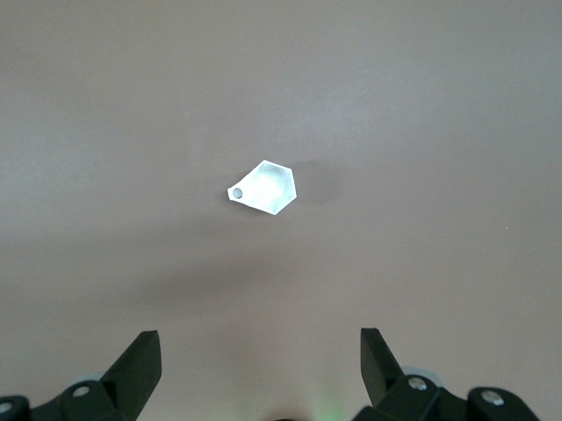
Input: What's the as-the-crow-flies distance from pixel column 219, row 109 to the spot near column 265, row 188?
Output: 16.5cm
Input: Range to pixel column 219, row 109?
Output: 61.4cm
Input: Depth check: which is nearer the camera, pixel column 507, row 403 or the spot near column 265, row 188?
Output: pixel column 507, row 403
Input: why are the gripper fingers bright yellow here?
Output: They're not yellow, they're black.
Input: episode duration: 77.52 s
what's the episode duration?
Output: The episode duration is 77.52 s.
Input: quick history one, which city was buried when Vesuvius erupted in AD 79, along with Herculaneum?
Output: Pompeii was buried in that eruption.
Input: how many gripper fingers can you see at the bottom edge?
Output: Two fingers
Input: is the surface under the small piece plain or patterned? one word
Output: Plain
